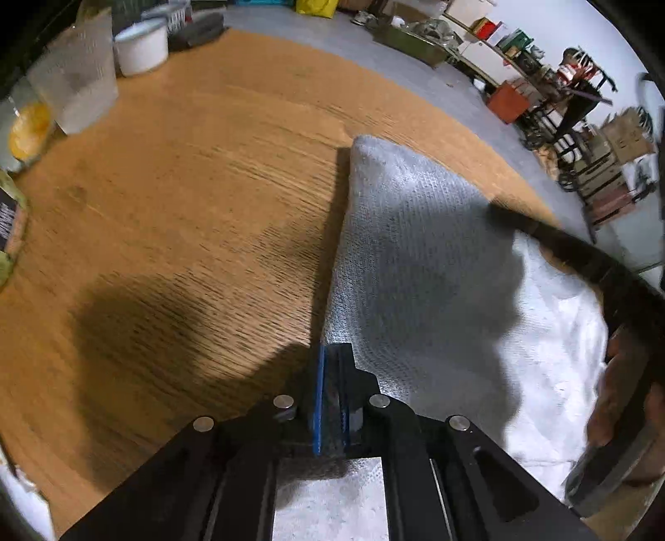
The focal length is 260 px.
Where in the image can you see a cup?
(141, 46)

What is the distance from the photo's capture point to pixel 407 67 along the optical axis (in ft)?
3.740

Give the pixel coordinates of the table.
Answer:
(187,217)

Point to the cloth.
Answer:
[416, 250]
